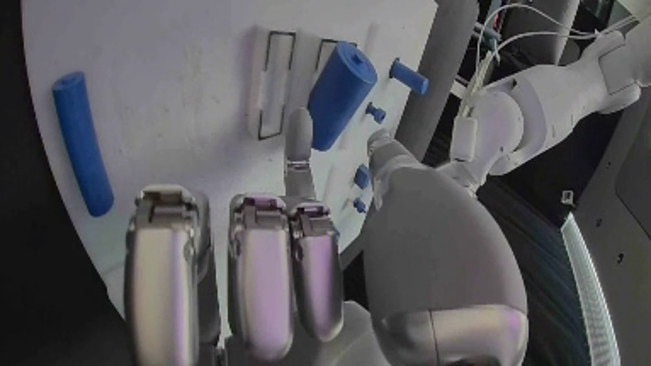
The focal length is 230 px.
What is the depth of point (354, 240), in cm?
49.7
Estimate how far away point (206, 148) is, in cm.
12.3
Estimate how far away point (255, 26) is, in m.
0.114
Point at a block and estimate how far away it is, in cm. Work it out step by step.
Position in the image: (339, 94)
Edges: (315, 85), (355, 108)
Apparent size = √((355 − 315)² + (108 − 85)²) = 46 px
Actual size ≈ 3.0 cm
Depth = focal length × actual size / apparent size = 230 × 3.0 / 46 = 15.0 cm
